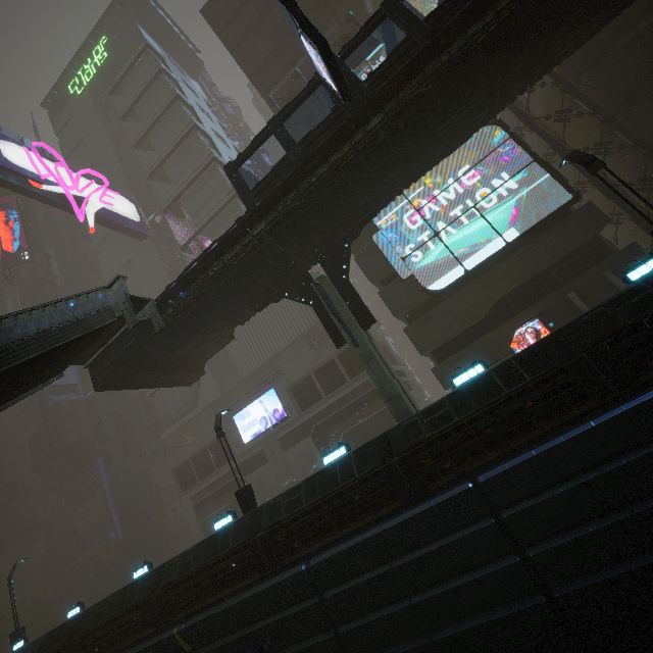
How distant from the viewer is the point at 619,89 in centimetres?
1789

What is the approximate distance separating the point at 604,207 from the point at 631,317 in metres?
23.7

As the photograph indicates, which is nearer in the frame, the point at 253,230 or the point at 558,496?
the point at 558,496

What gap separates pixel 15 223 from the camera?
169 ft

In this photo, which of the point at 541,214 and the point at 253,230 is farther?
the point at 541,214

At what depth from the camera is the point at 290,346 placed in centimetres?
2891

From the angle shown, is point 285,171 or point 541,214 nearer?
point 285,171

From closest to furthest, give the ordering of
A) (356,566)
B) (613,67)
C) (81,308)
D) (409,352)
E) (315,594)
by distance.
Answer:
(356,566), (315,594), (81,308), (613,67), (409,352)

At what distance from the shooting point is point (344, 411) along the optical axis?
2633 cm

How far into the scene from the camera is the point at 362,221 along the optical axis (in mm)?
15117

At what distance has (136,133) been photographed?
4247 cm

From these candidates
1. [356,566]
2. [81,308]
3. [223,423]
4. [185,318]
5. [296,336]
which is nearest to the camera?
[356,566]

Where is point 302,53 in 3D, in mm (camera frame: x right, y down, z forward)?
(-2095, -23850, 28531)

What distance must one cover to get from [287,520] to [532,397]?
29.1 ft

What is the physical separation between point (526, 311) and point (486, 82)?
11292mm

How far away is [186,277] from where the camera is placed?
14570 mm

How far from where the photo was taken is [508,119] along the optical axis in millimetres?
31906

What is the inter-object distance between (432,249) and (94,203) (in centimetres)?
3470

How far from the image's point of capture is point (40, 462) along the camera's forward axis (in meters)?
36.2

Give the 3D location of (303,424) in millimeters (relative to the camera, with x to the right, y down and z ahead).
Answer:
(-1949, 8359, 27719)

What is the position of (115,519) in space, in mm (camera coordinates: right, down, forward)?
(-22586, 20727, 35000)

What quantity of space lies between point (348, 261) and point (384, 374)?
5.58m

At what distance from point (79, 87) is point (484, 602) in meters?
73.4
